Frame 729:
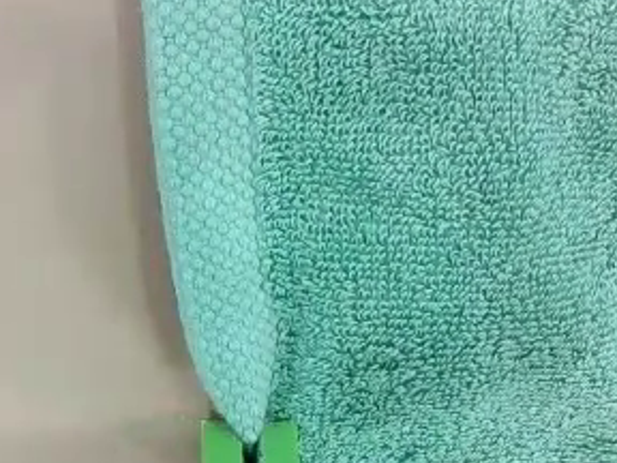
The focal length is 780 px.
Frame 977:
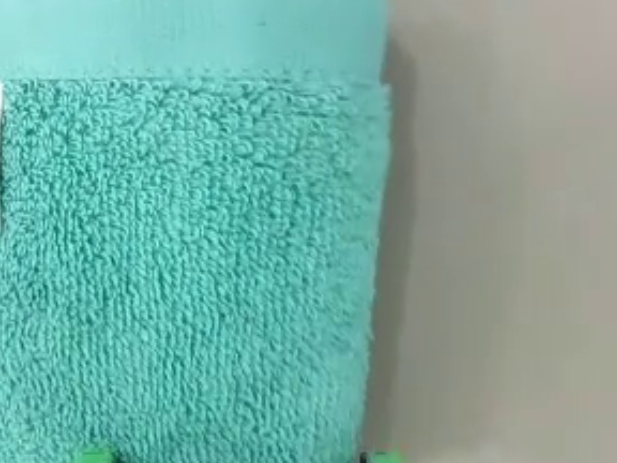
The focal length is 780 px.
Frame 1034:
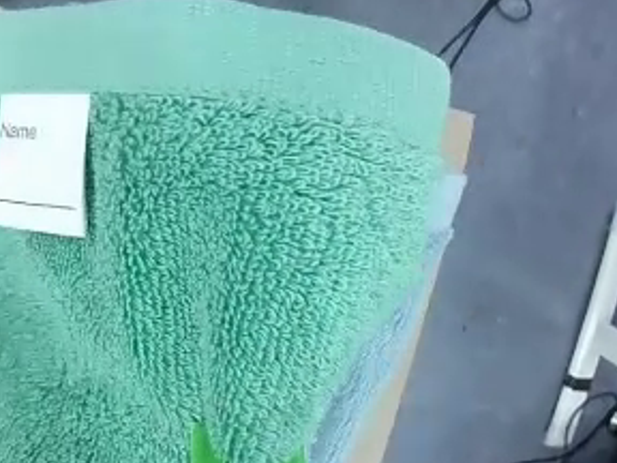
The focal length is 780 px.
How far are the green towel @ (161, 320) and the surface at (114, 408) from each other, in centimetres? roughly 2 centimetres
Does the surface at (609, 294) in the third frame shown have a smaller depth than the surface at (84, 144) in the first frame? nope
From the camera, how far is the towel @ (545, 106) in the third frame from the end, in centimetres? roughly 14 centimetres
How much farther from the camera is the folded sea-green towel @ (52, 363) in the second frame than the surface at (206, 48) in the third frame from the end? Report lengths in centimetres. 2 centimetres
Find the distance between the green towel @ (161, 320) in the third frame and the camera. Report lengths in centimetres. roughly 14 centimetres
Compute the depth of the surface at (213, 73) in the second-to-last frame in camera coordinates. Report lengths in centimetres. roughly 13 centimetres
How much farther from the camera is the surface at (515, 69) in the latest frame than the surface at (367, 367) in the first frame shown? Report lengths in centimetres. 113 centimetres
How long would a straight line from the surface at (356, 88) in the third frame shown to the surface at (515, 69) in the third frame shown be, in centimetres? roughly 121 centimetres
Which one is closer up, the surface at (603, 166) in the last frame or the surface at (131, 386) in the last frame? the surface at (131, 386) in the last frame
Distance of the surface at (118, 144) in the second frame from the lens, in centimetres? roughly 14 centimetres
